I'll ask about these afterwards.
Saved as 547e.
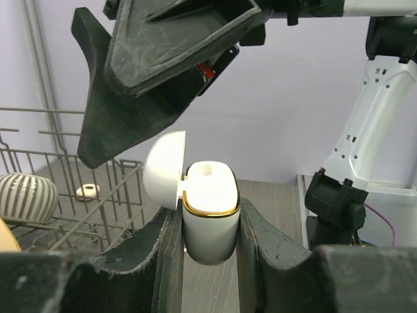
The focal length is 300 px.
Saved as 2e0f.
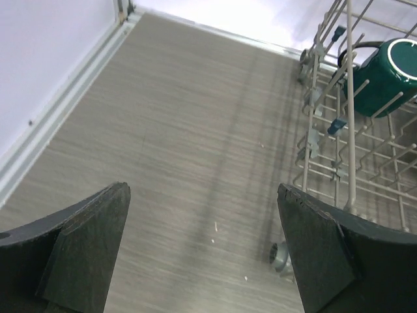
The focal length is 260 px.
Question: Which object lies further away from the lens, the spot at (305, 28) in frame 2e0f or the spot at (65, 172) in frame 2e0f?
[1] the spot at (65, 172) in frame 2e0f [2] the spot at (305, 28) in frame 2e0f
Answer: 2

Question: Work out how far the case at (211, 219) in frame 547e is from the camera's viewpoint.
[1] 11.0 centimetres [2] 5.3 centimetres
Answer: 1

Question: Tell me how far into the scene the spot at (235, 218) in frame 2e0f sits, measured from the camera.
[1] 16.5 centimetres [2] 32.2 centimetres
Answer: 2

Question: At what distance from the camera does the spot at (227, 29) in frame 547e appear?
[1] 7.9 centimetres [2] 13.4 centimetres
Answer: 2

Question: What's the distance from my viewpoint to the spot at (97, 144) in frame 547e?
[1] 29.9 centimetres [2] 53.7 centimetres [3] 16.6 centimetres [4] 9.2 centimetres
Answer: 3

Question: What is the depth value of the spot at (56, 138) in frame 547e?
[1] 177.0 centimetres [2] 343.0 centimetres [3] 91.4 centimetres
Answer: 3

